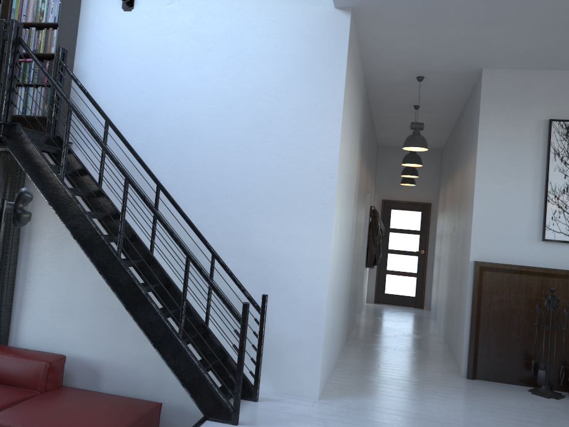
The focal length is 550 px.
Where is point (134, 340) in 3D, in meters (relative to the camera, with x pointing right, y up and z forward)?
(-1.33, -1.13, 4.92)

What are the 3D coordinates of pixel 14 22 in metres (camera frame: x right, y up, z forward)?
(-2.14, 1.52, 4.26)

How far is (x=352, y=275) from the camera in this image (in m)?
7.17

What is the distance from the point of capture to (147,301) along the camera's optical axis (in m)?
4.01

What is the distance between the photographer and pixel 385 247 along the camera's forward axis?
38.3ft

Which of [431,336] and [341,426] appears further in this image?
[431,336]

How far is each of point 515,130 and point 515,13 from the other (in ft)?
5.44

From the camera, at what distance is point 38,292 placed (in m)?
5.14

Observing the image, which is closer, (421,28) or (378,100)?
(421,28)

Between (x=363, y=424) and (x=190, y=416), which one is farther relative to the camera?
(x=190, y=416)

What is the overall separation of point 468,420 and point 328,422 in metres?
1.20

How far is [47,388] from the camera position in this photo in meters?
4.70

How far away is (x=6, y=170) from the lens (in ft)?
16.9

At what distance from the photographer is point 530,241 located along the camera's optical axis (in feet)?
19.1

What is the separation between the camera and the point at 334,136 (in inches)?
183

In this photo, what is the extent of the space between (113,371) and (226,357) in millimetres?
1202

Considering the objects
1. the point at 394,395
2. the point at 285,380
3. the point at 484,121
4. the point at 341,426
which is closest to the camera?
the point at 341,426

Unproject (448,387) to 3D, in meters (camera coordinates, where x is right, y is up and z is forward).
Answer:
(1.58, -1.67, 5.39)

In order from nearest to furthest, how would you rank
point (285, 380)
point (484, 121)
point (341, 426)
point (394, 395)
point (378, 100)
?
1. point (341, 426)
2. point (285, 380)
3. point (394, 395)
4. point (484, 121)
5. point (378, 100)

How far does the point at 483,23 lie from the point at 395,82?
205 cm

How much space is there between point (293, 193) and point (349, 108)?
107cm

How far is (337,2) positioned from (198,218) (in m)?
2.20

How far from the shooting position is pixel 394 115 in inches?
339
